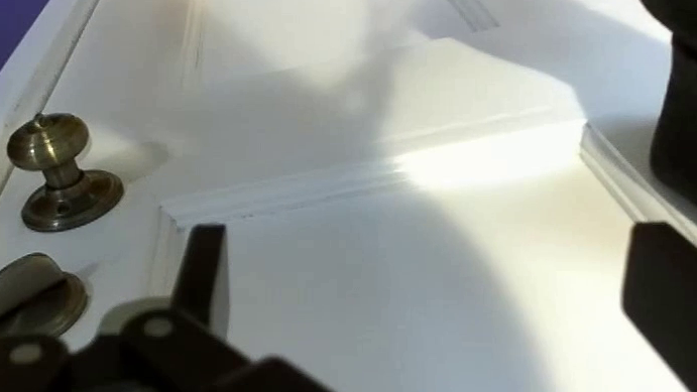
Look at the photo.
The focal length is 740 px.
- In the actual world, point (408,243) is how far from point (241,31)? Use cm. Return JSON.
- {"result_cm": 43.3}
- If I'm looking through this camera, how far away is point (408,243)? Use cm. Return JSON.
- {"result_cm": 43.8}
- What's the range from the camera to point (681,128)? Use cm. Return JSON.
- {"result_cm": 40.1}
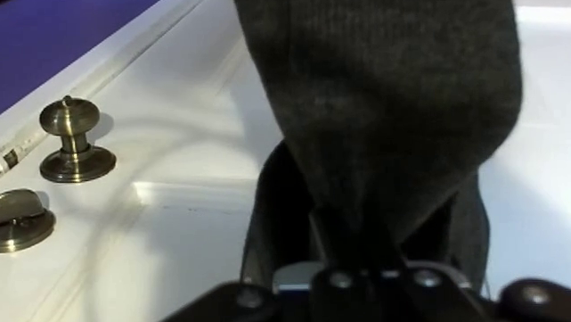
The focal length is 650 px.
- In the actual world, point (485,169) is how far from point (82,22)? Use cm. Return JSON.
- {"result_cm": 72.5}
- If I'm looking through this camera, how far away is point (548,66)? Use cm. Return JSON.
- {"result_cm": 88.1}
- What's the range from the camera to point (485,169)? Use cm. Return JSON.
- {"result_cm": 60.7}
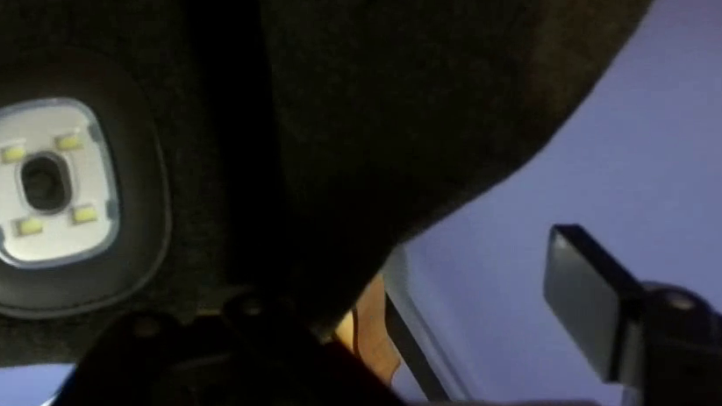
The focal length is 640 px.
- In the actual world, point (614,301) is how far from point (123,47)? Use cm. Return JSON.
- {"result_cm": 12.6}
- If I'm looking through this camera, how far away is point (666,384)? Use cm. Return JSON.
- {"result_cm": 9.5}
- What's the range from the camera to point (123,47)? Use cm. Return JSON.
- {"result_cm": 15.3}
